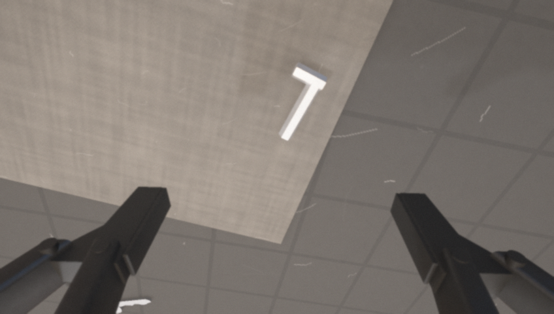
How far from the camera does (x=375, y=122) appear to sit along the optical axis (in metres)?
0.146

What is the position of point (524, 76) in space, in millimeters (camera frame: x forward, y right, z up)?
(131, 117, 38)

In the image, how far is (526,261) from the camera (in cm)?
7.3

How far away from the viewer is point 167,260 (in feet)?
0.692

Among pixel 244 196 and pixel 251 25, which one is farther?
pixel 244 196

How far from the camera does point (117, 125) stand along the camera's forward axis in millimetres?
149

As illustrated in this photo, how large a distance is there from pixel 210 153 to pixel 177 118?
26 mm

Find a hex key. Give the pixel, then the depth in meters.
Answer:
(304, 99), 0.131 meters

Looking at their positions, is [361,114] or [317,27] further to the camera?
[361,114]

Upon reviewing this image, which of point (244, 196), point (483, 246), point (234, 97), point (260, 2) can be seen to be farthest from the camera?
point (483, 246)

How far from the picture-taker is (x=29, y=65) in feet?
0.437

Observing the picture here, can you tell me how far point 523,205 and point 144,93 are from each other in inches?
9.09

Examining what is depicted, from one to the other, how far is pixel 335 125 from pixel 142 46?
0.101m

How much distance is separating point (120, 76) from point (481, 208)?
0.724 feet

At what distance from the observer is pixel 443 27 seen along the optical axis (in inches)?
4.76

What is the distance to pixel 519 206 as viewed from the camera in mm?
172

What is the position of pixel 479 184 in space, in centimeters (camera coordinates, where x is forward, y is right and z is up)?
(16.4, 12.1, -1.7)

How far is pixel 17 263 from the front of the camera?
0.238ft
